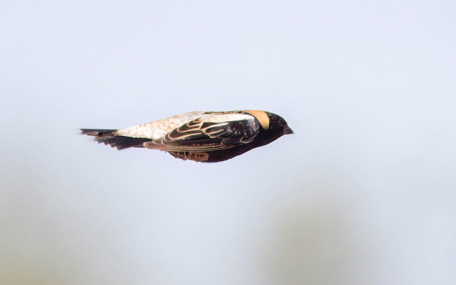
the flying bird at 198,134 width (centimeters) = 3.9
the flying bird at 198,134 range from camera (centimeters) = 49.8
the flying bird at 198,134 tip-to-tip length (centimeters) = 16.5
